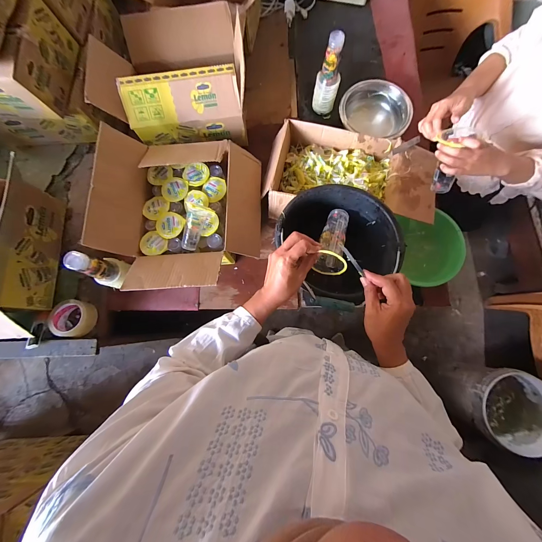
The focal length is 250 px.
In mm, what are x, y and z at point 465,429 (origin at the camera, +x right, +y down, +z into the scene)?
(836, 681, 1059)

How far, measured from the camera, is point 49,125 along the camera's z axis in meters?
0.755

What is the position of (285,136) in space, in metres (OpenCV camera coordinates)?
(0.042, -0.391, 0.716)

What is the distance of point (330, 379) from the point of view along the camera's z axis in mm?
274

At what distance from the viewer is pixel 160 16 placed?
2.388 ft

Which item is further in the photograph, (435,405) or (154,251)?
(154,251)

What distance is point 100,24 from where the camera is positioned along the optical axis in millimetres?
768

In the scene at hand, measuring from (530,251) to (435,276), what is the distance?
0.932 meters

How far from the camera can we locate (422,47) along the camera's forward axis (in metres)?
1.205

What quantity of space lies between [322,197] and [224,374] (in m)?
0.457

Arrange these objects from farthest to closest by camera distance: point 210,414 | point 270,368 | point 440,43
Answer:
1. point 440,43
2. point 270,368
3. point 210,414

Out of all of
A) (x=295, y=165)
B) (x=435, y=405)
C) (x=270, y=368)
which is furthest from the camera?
(x=295, y=165)

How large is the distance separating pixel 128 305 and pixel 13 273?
0.868 ft

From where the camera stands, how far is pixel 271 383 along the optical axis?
261 millimetres

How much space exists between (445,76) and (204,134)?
134.5 centimetres

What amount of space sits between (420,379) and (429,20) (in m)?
1.597

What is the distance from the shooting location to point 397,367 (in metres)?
0.390

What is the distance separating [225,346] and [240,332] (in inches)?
1.30

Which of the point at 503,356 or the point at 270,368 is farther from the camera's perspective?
the point at 503,356

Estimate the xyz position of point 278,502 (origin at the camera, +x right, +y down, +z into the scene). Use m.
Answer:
(0.005, 0.153, 0.163)

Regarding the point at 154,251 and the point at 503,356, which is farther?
the point at 503,356

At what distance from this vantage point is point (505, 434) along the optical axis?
1.078 meters

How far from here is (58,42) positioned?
2.114 ft
